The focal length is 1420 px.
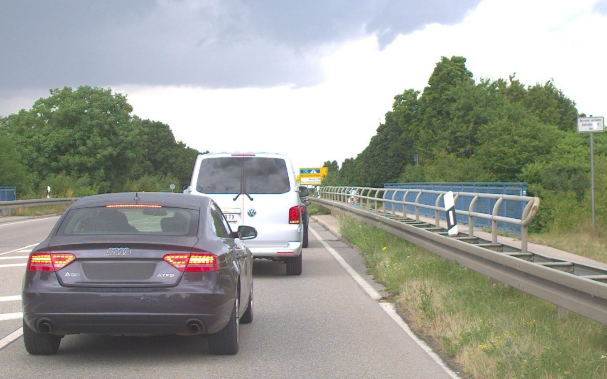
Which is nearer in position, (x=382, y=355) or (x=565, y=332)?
(x=565, y=332)

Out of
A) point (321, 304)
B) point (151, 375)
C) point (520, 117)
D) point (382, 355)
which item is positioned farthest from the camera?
point (520, 117)

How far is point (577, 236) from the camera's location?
1185 inches

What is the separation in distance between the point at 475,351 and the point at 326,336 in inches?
94.1

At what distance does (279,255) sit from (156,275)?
10609 mm

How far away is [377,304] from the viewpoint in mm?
17125

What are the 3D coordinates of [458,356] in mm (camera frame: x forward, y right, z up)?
(11760, 1278, -1371)

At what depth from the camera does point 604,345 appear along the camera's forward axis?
1106cm

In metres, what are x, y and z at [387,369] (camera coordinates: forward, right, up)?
(11.28, 0.66, -1.42)

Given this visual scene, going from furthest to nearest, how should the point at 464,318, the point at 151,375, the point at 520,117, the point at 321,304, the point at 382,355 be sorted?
1. the point at 520,117
2. the point at 321,304
3. the point at 464,318
4. the point at 382,355
5. the point at 151,375

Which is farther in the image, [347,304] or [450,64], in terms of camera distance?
[450,64]

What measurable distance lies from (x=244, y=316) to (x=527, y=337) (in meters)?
2.36

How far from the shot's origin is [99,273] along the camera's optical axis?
1130 centimetres

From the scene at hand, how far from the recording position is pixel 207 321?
11.3m

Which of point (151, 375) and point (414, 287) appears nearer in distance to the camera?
point (151, 375)

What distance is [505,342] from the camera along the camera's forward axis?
450 inches

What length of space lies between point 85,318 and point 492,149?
54444mm

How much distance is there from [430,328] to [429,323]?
8.7 inches

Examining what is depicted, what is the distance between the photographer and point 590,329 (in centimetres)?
1254

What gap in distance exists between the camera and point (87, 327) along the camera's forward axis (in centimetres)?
1123

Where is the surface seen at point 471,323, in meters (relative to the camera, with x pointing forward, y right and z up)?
(13.13, 1.54, -1.23)

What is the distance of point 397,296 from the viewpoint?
60.5 ft

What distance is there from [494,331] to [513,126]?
5491 cm
